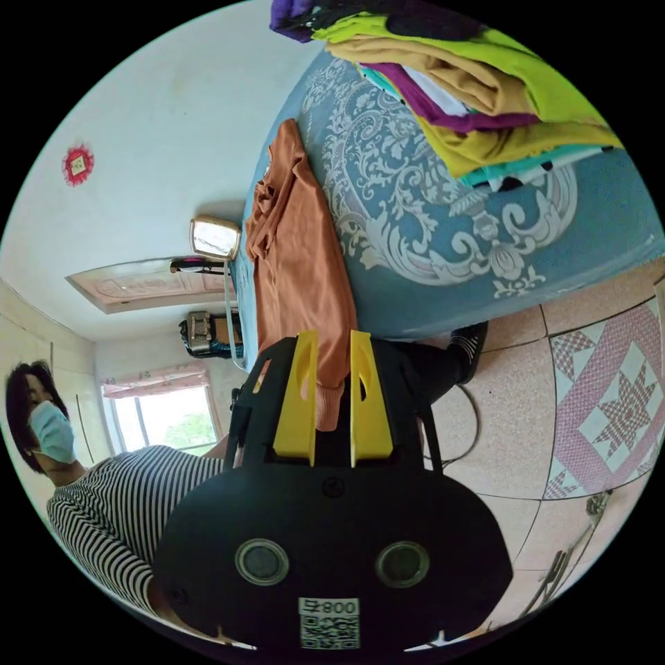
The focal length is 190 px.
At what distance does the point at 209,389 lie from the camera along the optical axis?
234.3 centimetres

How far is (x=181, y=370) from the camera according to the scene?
2.122 metres

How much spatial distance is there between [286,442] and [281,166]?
0.509 metres

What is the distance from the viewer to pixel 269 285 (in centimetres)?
49.4

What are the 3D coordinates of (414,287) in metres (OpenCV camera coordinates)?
(0.067, -0.042, 0.155)

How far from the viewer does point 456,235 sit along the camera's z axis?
10.8 cm

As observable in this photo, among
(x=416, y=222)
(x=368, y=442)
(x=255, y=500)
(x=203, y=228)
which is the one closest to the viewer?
(x=255, y=500)

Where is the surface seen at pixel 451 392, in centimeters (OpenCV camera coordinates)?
(38.1, 18.0, 56.0)

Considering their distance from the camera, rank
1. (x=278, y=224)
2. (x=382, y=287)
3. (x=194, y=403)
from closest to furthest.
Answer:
1. (x=382, y=287)
2. (x=278, y=224)
3. (x=194, y=403)

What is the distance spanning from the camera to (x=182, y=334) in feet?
5.858

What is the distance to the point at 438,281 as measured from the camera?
13.5 centimetres

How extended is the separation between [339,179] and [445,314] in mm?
216

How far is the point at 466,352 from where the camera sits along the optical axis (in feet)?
1.381

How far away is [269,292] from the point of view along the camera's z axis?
50.8 centimetres

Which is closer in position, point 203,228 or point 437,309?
point 437,309

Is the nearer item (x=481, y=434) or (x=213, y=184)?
(x=481, y=434)

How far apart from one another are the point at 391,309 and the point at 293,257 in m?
0.233

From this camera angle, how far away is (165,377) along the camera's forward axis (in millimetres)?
1984

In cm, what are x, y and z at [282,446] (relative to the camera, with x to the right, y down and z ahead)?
(-1.9, 3.8, 6.0)

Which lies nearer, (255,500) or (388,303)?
(255,500)

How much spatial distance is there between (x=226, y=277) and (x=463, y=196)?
1.293 meters

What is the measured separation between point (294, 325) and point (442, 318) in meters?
0.249

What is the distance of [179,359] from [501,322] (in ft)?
10.329
